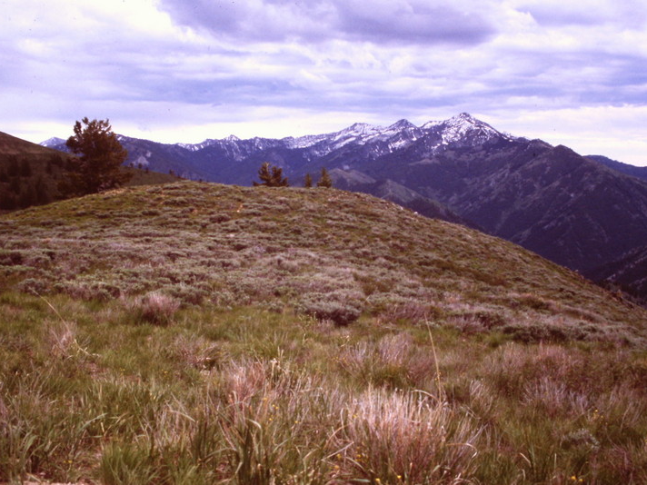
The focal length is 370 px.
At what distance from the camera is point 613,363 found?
6.06 m

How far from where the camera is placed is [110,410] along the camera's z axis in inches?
110

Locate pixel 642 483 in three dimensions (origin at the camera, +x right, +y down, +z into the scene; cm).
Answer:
(231, 175, 266)

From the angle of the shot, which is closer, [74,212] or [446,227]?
[74,212]

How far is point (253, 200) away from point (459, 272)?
63.1ft

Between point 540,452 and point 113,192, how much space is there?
36010 millimetres

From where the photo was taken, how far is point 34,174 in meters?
78.1

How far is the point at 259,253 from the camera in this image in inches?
709

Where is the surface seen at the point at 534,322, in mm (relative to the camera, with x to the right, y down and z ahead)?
(6044, 2303, 10491)

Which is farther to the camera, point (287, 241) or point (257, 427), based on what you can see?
point (287, 241)

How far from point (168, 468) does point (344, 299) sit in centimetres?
872

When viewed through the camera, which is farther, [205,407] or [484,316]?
[484,316]

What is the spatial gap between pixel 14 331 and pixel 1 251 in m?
9.99

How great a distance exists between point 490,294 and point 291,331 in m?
13.2

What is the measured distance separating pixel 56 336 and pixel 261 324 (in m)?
3.46

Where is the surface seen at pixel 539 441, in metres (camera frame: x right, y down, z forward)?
(1.78, 1.65, 3.03)

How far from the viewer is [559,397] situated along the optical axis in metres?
4.12

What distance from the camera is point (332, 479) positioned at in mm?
2043

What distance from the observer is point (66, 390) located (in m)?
3.17

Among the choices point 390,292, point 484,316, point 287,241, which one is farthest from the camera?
point 287,241

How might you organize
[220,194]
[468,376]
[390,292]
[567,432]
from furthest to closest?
[220,194]
[390,292]
[468,376]
[567,432]

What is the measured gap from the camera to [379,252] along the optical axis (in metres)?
22.8

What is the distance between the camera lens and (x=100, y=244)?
1552 centimetres
